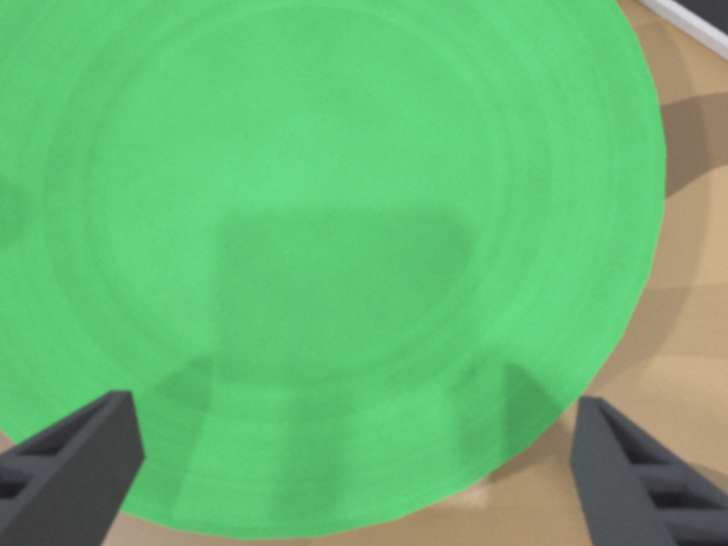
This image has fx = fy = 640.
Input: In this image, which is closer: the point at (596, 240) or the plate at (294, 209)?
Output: the point at (596, 240)
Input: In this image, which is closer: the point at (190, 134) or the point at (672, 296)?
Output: the point at (672, 296)
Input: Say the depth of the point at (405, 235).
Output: 21.2cm
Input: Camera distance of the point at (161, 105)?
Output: 23.6cm
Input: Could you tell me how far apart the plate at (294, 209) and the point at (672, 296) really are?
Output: 12.7cm
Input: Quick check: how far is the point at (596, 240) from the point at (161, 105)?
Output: 15.7cm
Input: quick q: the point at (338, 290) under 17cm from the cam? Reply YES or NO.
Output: NO
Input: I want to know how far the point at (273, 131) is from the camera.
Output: 22.8cm
